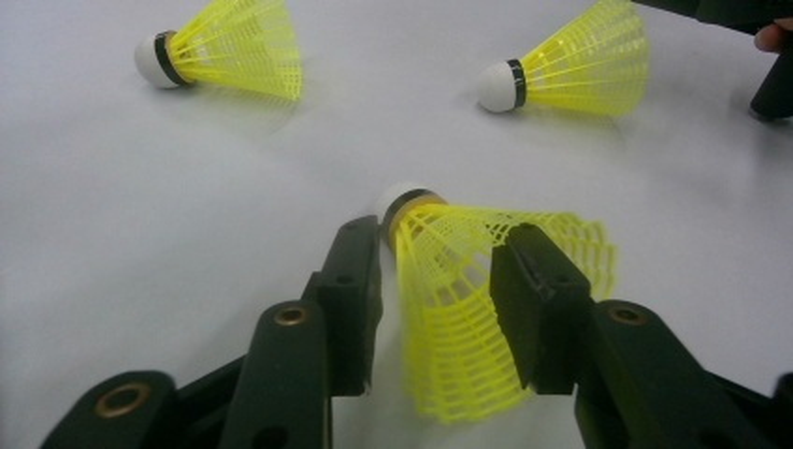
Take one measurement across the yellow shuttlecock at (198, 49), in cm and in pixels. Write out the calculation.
Actual size ≈ 8.3 cm
Opposite edges: (137, 49), (296, 49)
Size in pixels = 296 - 137 = 159 px
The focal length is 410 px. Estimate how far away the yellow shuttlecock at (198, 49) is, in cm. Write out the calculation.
Depth = focal length · actual size / size in pixels = 410 · 8.3 / 159 = 21.4 cm
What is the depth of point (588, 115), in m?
0.242
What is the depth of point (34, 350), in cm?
12.2
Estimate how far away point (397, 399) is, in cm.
12.2
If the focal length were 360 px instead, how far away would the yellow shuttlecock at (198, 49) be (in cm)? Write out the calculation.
Depth = focal length · actual size / size in pixels = 360 · 8.3 / 159 = 18.8 cm
